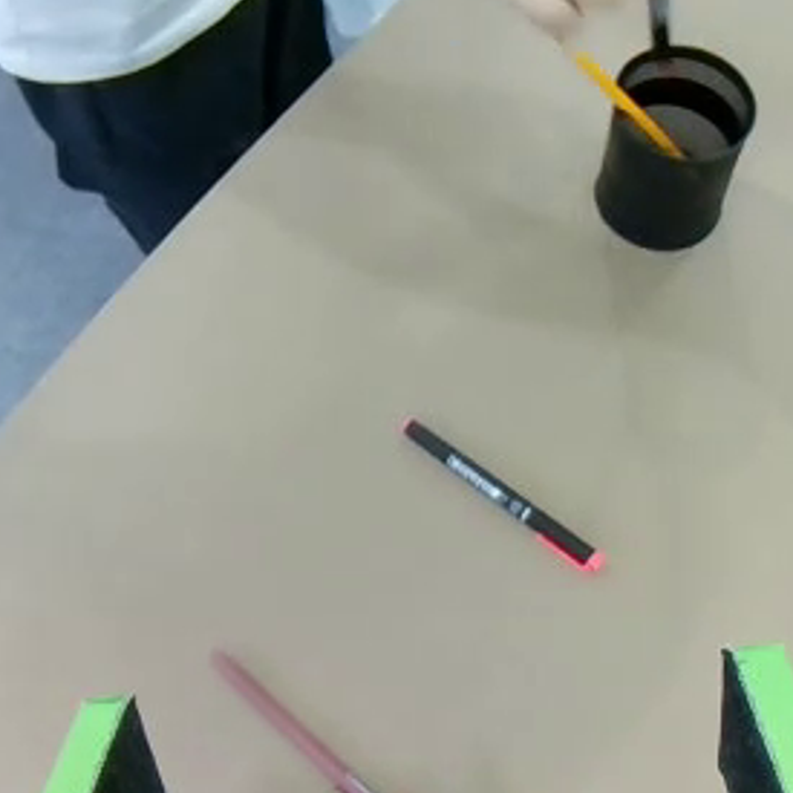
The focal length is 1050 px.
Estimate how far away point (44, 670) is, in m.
0.56
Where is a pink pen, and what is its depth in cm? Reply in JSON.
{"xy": [341, 777], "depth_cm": 52.3}
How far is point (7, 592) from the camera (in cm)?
57.3
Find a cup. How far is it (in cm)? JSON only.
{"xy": [661, 200], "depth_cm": 59.5}
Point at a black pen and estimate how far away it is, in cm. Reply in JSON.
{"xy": [534, 517], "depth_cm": 57.0}
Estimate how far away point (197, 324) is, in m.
0.63
